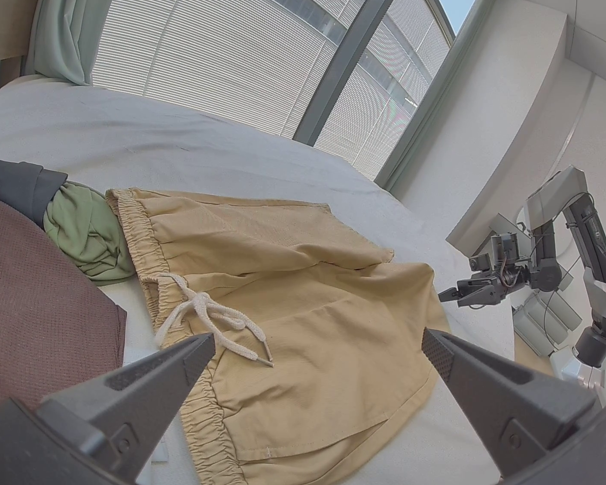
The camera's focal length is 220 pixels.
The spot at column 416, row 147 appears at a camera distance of 1.78 meters.
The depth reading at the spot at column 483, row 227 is 1.94 meters.
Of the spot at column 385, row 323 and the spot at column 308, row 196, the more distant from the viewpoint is the spot at column 308, row 196.
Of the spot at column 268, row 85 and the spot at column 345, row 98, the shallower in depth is the spot at column 268, row 85.
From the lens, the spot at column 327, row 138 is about 1.49 meters away.
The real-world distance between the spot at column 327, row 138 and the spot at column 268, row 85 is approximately 0.57 meters.
